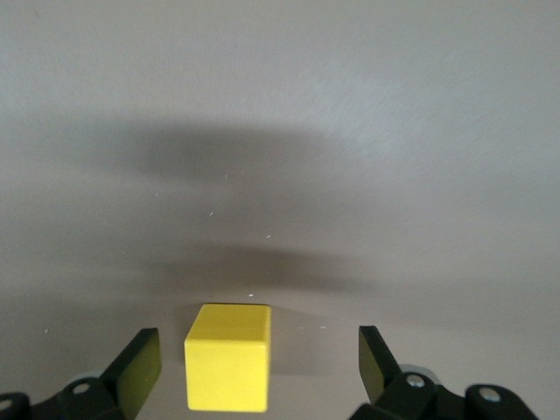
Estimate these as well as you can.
Comparing how far the spot at (516, 371) and the spot at (374, 128) are from the camera, the nearer is the spot at (374, 128).
Measured from the camera, the spot at (279, 390) is 269 millimeters away.
The z-distance from the camera to the spot at (495, 326) is 253 millimeters.
The spot at (457, 209) appears at a camera distance of 234 millimeters.
